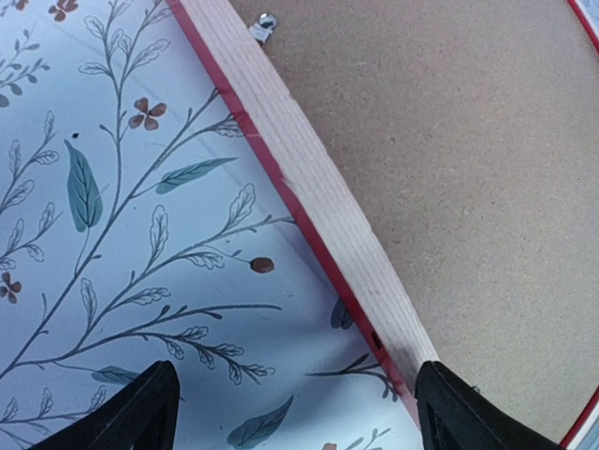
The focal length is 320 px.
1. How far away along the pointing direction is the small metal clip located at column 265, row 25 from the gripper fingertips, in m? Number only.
0.066
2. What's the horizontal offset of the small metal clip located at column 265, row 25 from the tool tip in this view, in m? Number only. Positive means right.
-0.013
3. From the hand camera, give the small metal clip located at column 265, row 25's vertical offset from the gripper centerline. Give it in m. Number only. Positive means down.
-0.109
